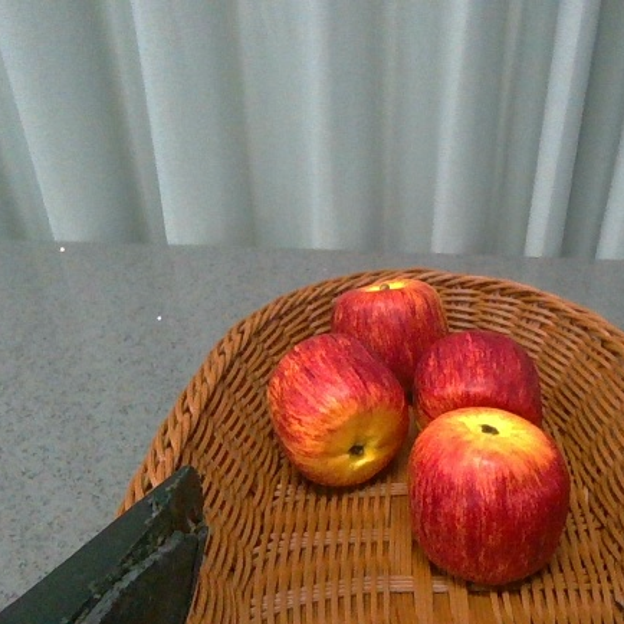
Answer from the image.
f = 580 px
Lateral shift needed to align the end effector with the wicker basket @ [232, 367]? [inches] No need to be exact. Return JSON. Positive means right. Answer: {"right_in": -3}
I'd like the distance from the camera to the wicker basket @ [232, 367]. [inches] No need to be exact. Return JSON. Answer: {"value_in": 12}
